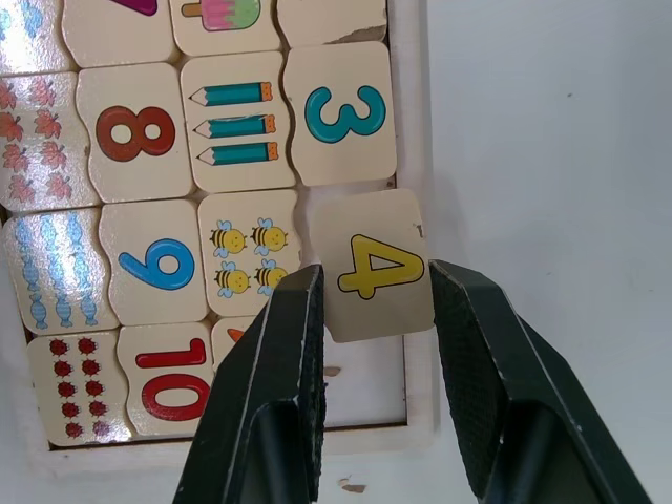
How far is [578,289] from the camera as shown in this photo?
0.408 ft

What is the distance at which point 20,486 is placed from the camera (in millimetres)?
137

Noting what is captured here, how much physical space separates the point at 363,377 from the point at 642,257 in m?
0.091

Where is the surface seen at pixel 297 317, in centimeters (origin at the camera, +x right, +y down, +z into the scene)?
(-0.8, 1.2, 7.5)

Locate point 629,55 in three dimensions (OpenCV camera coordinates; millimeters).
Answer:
(78, -54, 110)

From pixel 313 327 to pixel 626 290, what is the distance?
103 mm

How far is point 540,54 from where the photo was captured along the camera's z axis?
109 millimetres

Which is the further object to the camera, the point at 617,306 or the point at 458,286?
the point at 617,306

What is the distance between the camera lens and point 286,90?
108 mm

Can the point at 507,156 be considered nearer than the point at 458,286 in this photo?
No

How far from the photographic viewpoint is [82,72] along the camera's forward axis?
0.106m

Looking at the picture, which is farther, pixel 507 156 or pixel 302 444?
pixel 507 156

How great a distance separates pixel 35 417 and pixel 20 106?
0.312 ft

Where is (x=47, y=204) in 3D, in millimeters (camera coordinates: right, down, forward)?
(-81, -14, 114)

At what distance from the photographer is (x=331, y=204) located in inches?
3.99

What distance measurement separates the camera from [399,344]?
12.7cm

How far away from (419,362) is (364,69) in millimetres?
86

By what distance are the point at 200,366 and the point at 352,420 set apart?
0.051 metres

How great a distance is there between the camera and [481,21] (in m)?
0.107

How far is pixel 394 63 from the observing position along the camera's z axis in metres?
0.108

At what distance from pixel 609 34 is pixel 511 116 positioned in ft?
0.106
